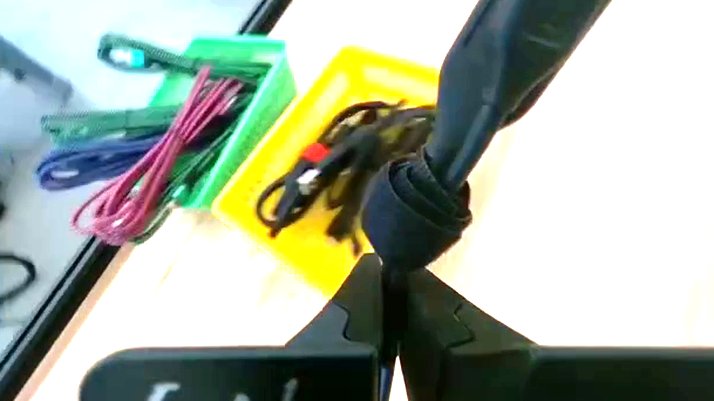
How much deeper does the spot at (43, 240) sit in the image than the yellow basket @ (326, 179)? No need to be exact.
around 1387 mm
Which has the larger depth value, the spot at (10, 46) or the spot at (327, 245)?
the spot at (10, 46)
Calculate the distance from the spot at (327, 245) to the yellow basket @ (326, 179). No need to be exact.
around 48 mm
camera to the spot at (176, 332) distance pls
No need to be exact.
around 278 mm
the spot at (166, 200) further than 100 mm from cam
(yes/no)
yes
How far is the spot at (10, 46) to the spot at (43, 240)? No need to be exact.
around 1142 mm
